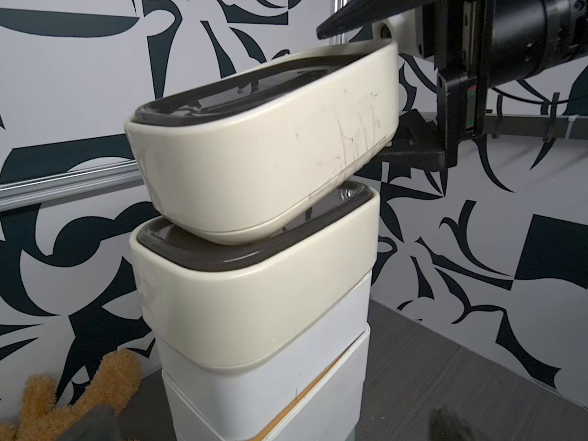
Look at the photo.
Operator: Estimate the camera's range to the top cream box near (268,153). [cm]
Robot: 16.2
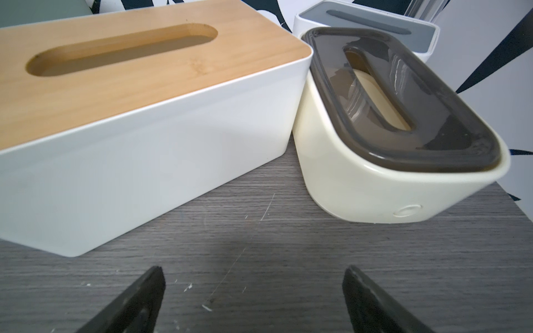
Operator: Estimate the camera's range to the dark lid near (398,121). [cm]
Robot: 13.0
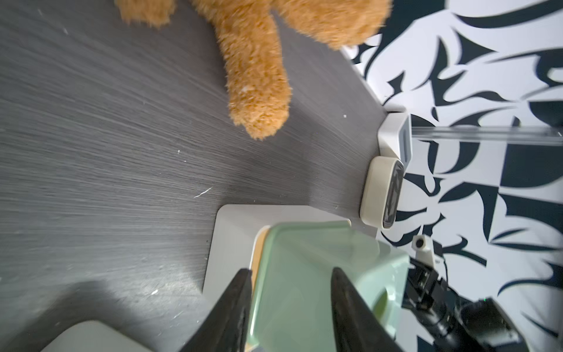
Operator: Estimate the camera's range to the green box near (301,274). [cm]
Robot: 17.7
